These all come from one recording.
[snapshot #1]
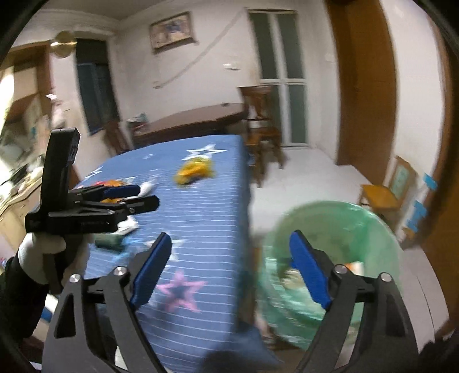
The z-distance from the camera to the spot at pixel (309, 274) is eight centimetres.
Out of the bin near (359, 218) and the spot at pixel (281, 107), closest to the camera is the bin near (359, 218).
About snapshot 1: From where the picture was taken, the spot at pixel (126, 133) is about two hundred twenty-one centimetres away.
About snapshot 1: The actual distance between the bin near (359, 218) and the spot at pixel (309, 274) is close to twenty-eight centimetres.
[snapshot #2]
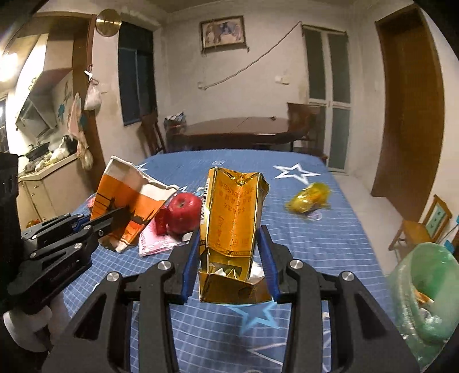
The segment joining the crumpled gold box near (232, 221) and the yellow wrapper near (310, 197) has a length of twenty-six centimetres.
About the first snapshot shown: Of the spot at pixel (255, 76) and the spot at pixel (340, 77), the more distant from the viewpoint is the spot at pixel (255, 76).
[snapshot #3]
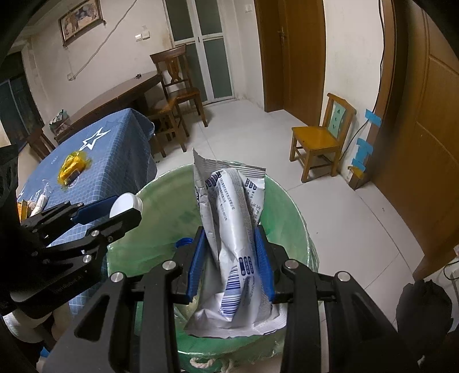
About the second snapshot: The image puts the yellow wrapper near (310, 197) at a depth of thirty-three centimetres.
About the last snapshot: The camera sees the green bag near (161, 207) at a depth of twenty-six centimetres.
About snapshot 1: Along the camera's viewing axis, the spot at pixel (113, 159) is eighty centimetres out.
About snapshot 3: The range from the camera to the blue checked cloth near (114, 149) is thirty-four centimetres.
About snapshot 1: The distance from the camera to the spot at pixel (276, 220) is one hundred twenty-six centimetres.
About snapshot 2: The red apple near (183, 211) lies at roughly twenty-nine centimetres from the camera.
